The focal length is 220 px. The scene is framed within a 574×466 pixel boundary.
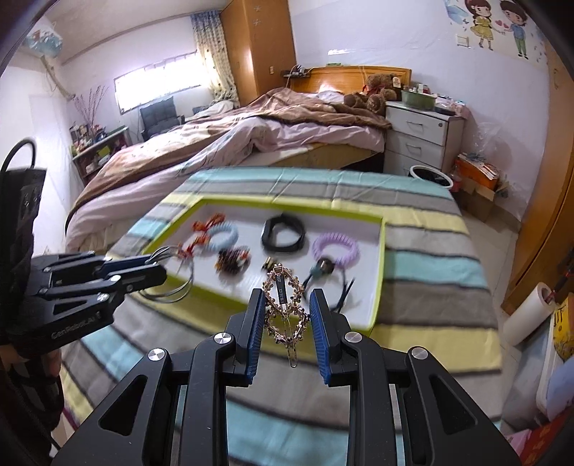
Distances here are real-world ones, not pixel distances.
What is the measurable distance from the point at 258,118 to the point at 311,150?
0.28m

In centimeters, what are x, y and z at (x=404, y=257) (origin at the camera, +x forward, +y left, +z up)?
(23.7, -14.3, -2.0)

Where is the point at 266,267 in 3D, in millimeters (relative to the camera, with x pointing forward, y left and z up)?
(246, 21, -30)

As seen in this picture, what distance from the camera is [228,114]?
6.042ft

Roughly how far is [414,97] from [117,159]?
1.79 meters

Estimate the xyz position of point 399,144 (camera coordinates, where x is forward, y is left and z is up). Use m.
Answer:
(1.069, -0.659, 0.558)

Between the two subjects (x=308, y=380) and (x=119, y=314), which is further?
(x=119, y=314)

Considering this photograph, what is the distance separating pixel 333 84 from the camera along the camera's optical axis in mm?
1642

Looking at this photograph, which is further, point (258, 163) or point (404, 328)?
point (258, 163)

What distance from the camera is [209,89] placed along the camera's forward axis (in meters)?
2.30

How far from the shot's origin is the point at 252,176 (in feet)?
1.46

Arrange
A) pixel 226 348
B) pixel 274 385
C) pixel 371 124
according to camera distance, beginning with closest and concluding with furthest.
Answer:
1. pixel 226 348
2. pixel 274 385
3. pixel 371 124

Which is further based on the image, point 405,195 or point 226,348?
point 405,195

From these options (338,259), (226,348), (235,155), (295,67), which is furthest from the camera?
(295,67)

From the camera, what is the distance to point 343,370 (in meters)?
0.07

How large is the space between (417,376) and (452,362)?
15.0 cm

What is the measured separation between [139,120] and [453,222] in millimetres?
3043

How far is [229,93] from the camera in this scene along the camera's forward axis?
2.32m

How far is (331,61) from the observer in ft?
5.26

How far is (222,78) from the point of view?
86.02 inches

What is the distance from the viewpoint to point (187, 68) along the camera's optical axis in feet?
6.52

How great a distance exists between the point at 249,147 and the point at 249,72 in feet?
6.00

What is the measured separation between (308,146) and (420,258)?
2.826 feet
